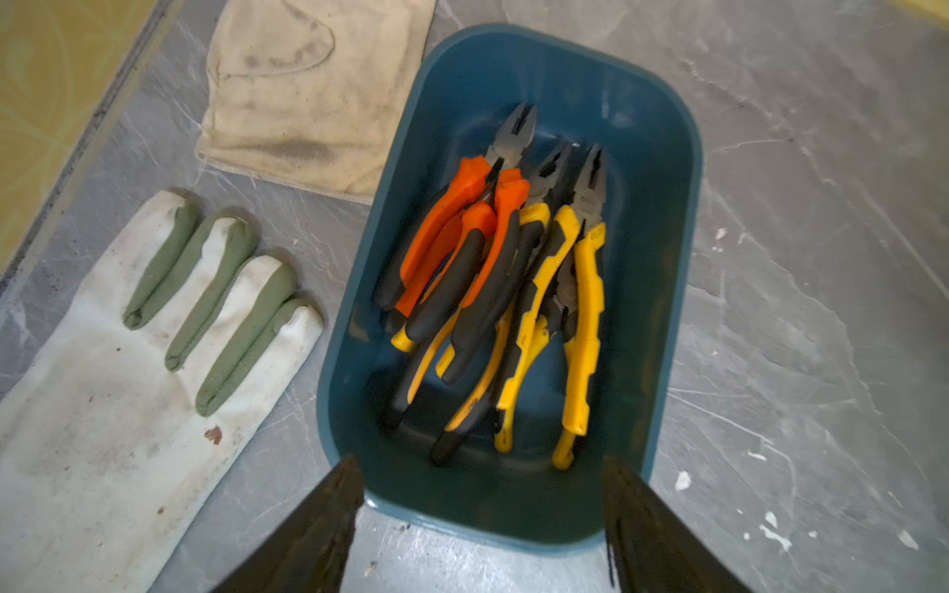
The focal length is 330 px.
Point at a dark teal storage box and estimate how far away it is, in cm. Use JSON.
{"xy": [496, 499], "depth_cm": 18.0}
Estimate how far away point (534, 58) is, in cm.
19.1
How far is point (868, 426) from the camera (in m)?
0.240
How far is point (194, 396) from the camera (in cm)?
19.9
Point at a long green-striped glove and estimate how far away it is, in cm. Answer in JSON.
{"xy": [173, 355], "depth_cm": 20.2}
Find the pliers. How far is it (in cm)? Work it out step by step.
Location: (482, 188)
Endpoints: (392, 329), (536, 123)
Apparent span = sqrt((536 - 392)^2 + (329 - 123)^2) = 251 px
True span: about 15.3 cm
Depth = focal length * true span / apparent span = 330 * 15.3 / 251 = 20.1 cm
